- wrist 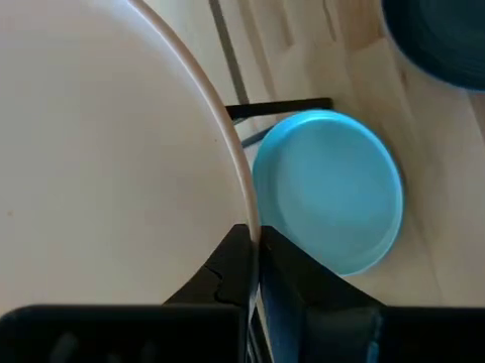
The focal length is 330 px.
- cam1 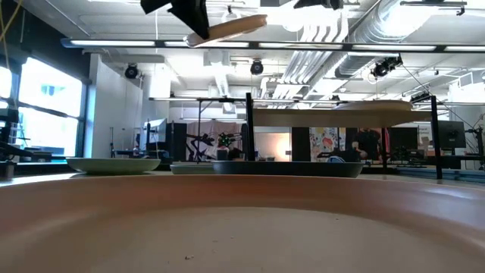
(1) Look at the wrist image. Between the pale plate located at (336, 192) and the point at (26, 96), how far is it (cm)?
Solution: 31.6 centimeters.
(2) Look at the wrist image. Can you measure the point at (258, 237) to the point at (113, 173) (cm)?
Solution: 6.7 centimeters.
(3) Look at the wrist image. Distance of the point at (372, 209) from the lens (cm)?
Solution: 34.7 centimeters.
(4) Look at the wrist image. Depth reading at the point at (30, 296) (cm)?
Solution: 15.2 centimeters.
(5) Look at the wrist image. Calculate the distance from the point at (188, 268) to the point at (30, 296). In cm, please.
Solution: 8.7 centimeters.
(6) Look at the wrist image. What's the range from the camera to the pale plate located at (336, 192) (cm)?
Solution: 37.3 centimeters.
